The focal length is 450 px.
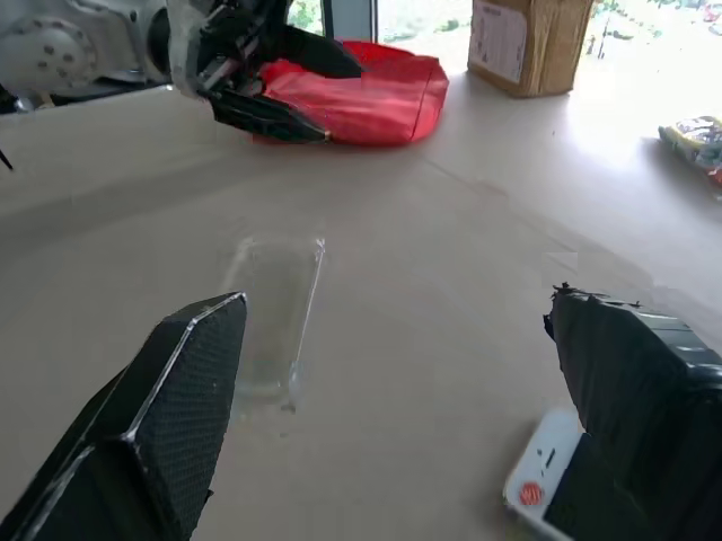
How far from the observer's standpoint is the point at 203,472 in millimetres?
73

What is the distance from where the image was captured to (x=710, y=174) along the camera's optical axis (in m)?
0.326

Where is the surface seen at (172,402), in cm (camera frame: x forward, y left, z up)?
(6.4, 2.7, -1.9)

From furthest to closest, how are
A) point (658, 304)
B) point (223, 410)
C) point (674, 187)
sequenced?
point (674, 187) → point (658, 304) → point (223, 410)

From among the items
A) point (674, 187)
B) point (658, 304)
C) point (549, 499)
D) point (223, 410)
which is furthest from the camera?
point (674, 187)

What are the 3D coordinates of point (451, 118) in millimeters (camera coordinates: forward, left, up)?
(467, -102, 159)

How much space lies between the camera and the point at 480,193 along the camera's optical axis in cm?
34.8

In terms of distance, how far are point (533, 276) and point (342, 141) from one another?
22.8 cm

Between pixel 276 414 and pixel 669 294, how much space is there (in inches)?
8.97

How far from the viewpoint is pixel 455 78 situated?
22.37 inches

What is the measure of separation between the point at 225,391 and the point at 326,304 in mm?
181

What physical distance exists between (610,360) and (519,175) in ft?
1.036

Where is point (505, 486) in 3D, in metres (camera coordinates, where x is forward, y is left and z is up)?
(0.178, -0.061, -0.087)

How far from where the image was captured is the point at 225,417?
0.279 ft

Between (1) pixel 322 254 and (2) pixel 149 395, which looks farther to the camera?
(1) pixel 322 254

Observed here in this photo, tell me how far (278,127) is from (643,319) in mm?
261

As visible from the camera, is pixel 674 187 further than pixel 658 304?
Yes

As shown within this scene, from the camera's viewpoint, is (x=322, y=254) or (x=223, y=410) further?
(x=322, y=254)

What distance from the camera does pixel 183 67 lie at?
28.4 cm

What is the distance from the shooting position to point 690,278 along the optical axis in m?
0.260

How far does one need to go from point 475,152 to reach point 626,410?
360 millimetres

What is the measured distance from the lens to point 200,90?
291 mm

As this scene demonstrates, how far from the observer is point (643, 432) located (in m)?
0.068
